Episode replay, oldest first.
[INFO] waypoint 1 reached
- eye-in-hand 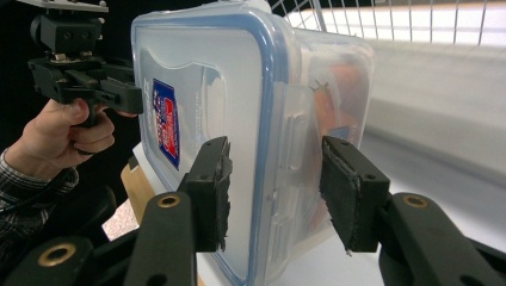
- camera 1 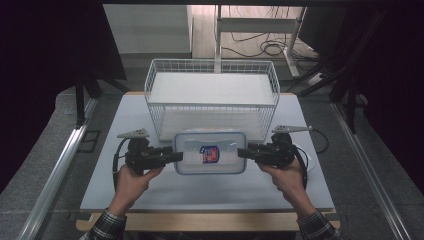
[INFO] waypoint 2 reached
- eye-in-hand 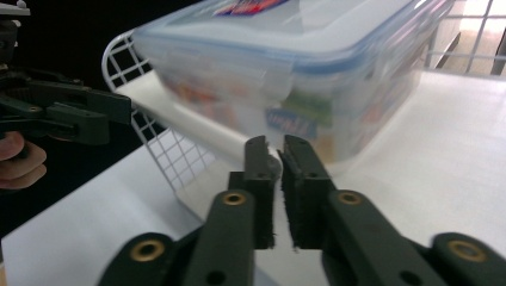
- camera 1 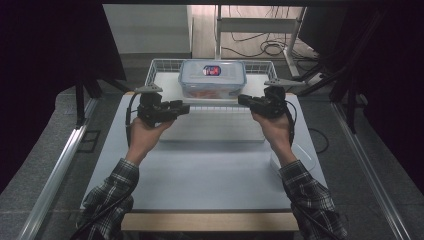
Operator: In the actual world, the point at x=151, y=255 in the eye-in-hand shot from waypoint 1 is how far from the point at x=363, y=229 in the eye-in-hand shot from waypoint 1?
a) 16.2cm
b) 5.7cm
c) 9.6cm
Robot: b
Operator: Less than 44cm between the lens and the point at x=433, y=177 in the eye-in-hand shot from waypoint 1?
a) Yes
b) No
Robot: a
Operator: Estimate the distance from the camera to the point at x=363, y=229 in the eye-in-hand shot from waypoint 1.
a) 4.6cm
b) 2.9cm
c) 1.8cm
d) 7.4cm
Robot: d
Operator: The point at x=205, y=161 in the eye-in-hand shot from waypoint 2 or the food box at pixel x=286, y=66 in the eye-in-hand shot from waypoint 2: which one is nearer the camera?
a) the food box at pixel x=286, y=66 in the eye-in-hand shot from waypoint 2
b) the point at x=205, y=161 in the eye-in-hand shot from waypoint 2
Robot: a
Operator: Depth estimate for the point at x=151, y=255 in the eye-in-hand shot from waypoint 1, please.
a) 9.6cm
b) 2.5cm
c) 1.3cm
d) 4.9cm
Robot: d
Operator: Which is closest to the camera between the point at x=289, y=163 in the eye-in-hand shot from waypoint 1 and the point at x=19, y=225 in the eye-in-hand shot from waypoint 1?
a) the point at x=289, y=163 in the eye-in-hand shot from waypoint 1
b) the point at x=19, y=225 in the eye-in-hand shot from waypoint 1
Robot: a
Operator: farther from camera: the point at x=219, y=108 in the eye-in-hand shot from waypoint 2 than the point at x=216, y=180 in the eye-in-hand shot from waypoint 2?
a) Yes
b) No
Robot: b
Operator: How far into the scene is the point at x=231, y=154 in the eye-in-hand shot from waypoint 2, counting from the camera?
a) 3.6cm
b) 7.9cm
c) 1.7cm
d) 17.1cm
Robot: d
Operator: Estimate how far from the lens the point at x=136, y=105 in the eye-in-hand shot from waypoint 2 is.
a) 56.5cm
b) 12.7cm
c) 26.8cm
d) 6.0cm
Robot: c
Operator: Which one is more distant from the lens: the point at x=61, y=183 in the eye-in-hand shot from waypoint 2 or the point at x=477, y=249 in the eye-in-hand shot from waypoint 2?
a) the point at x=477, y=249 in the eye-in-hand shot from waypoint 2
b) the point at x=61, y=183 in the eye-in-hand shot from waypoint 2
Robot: b
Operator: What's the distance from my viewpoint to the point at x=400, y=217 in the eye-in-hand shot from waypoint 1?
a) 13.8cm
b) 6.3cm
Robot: b
